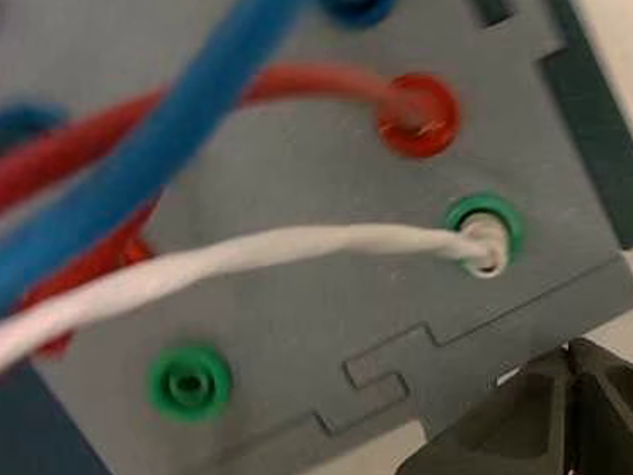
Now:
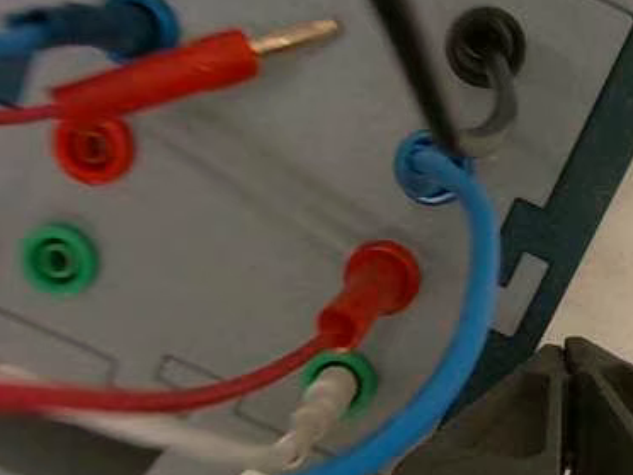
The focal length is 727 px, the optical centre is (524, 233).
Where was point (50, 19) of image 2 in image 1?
moved
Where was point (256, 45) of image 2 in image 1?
moved
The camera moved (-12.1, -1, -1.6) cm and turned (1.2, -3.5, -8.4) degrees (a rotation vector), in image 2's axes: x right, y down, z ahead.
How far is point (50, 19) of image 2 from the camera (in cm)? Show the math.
In image 1: it moved, so can't triangulate
Estimated depth ≈ 11.5 cm
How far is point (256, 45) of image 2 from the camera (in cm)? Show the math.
In image 1: it moved, so can't triangulate
Estimated depth ≈ 12.0 cm
